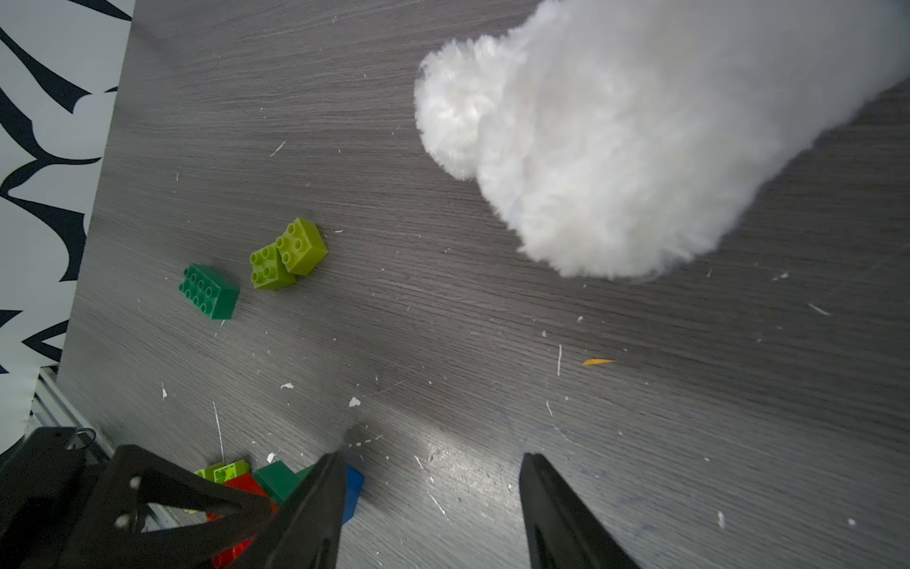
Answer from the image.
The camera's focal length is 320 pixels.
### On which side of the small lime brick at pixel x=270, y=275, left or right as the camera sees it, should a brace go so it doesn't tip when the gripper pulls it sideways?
Right.

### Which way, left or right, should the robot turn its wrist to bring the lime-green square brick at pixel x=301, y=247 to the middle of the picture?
Left.

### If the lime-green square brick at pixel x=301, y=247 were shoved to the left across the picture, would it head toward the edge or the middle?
The edge.

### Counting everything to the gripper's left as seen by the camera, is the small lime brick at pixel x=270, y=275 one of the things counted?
Yes.

